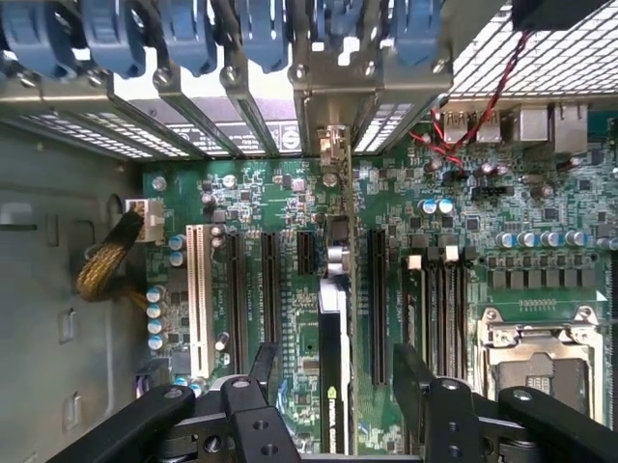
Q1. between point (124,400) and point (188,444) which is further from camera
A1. point (124,400)

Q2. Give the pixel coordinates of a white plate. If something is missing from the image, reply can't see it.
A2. can't see it

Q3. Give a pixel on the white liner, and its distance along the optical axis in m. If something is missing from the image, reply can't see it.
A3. can't see it

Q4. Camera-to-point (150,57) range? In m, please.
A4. 0.108

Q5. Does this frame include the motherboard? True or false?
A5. True

